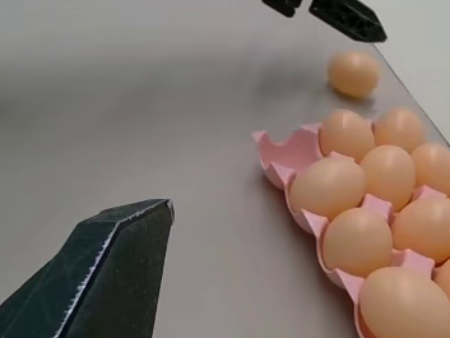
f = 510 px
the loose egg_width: 5.0cm
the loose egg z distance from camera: 45.5cm
